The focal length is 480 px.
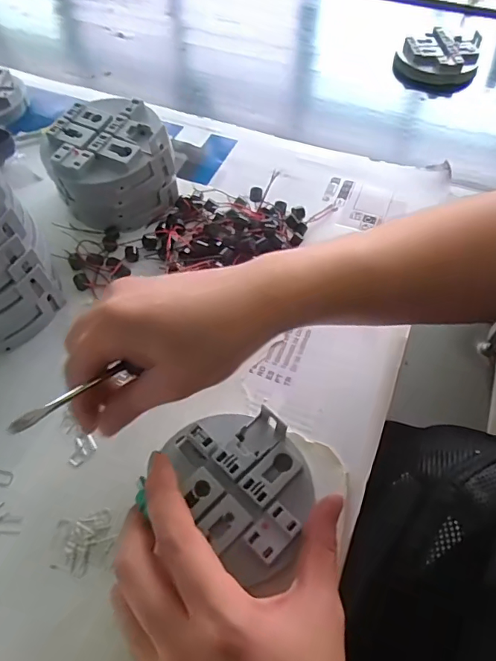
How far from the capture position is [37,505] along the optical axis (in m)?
0.307

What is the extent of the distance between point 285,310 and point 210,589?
0.141m

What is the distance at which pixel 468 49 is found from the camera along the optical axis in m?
0.601

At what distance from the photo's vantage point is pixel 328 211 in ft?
1.494

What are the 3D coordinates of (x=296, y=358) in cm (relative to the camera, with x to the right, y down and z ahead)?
(3.7, 2.1, 36.7)

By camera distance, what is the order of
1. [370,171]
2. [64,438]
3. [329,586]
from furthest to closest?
[370,171] → [64,438] → [329,586]

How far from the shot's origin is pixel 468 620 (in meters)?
0.331

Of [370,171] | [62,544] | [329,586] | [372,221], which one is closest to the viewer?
[329,586]

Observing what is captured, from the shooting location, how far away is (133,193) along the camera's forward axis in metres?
0.402

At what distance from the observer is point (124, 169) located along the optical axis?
0.385 metres

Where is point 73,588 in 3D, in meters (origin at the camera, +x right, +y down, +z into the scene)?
(-0.104, 0.153, 0.285)

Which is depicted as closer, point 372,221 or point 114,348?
point 114,348

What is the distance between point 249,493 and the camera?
0.956 feet

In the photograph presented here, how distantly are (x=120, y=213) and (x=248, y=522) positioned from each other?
0.909 ft

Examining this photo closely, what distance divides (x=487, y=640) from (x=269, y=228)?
33.7 centimetres

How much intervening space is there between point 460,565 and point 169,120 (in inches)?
19.86

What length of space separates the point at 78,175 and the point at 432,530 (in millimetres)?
392

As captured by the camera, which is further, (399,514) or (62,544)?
(399,514)

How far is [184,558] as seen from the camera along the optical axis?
221 mm

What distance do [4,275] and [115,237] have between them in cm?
12.6

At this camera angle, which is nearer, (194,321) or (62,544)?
(194,321)

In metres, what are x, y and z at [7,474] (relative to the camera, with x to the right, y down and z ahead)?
(-0.158, 0.095, 0.317)

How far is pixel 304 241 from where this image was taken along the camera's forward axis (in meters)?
0.414
